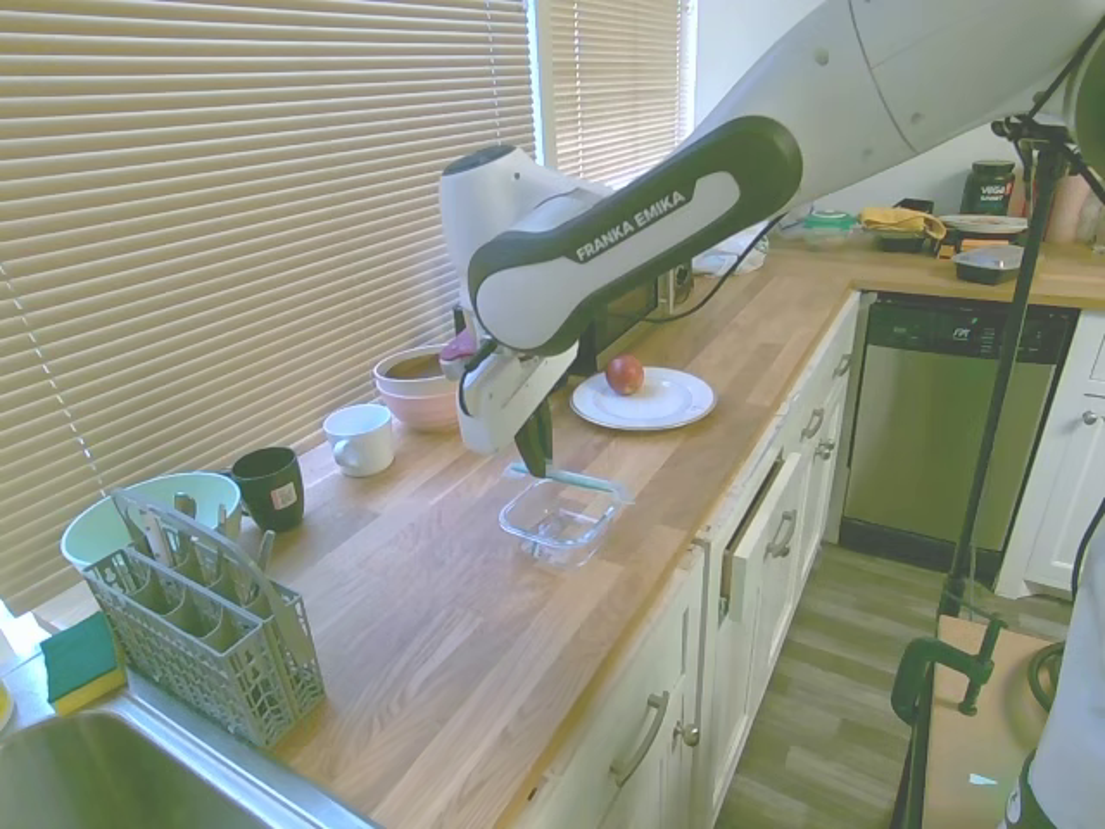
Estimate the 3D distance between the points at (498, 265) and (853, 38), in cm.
25.4
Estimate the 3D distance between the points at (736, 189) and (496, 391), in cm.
29.9
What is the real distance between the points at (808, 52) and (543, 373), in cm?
39.2
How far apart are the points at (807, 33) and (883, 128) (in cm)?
7.2
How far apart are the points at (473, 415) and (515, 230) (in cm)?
18.9
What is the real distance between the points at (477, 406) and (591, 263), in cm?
21.1
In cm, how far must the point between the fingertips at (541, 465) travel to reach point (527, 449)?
3.6
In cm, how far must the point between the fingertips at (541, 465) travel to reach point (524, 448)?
3.9
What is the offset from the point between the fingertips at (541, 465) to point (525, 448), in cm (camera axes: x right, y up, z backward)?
-1.7, 2.1, 2.8
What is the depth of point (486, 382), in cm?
61.9
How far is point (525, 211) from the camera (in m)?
0.572
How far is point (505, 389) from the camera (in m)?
0.649
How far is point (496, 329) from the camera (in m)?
0.509
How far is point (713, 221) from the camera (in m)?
0.419
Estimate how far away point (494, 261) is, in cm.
48.8
